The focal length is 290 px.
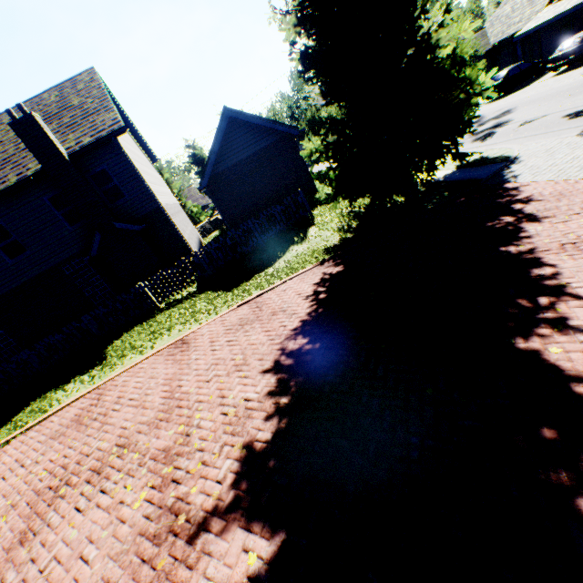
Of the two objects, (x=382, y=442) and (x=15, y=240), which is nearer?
(x=382, y=442)

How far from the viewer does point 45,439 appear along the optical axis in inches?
285

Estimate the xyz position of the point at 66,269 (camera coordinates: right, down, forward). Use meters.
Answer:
(-10.77, -1.07, 13.98)

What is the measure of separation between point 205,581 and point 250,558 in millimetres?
523

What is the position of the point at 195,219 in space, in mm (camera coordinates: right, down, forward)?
(-12909, -9728, 39156)

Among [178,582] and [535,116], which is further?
[535,116]

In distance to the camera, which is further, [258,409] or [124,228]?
[124,228]

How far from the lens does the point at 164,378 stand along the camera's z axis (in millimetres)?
7184

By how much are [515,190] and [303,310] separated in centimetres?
775

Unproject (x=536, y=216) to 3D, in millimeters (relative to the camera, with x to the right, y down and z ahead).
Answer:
(5946, -1827, 7086)

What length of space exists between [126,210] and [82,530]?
13130 millimetres

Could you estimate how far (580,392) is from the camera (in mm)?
3131

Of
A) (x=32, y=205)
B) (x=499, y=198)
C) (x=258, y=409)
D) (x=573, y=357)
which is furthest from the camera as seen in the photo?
(x=32, y=205)

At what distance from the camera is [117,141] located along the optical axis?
13078mm

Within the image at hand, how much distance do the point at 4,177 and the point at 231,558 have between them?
17.2 meters

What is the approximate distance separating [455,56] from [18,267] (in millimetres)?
18665

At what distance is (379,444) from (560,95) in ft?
72.2

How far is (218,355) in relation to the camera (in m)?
6.98

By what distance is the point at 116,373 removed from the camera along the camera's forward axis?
873 centimetres

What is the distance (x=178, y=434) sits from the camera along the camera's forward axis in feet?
16.8

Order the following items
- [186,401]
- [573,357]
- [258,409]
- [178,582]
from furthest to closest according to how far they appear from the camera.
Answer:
[186,401]
[258,409]
[573,357]
[178,582]

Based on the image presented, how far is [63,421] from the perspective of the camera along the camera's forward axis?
7.65m

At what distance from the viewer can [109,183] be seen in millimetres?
13789
